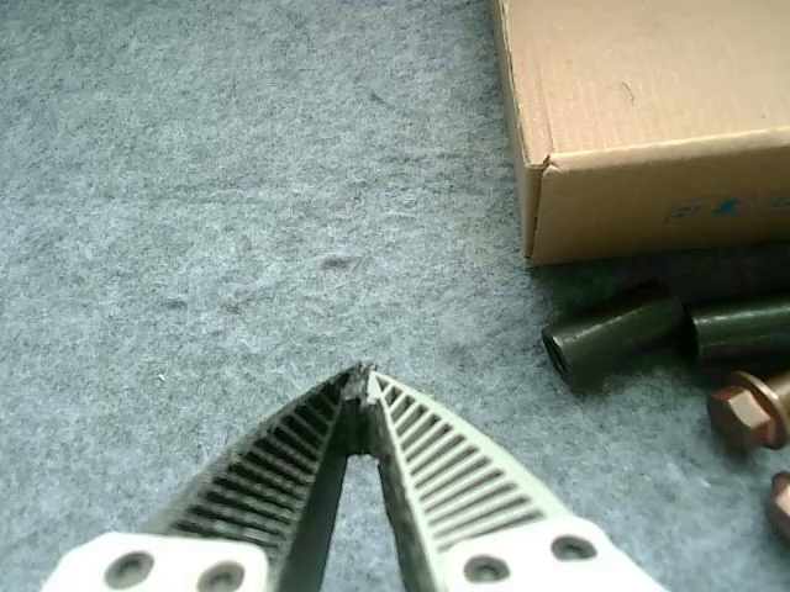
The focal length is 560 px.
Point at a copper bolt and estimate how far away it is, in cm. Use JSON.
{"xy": [749, 410], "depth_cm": 13.0}
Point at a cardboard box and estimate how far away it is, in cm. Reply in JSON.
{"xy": [648, 105], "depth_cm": 18.1}
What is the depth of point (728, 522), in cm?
13.6
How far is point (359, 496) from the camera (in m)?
0.16
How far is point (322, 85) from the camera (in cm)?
21.8
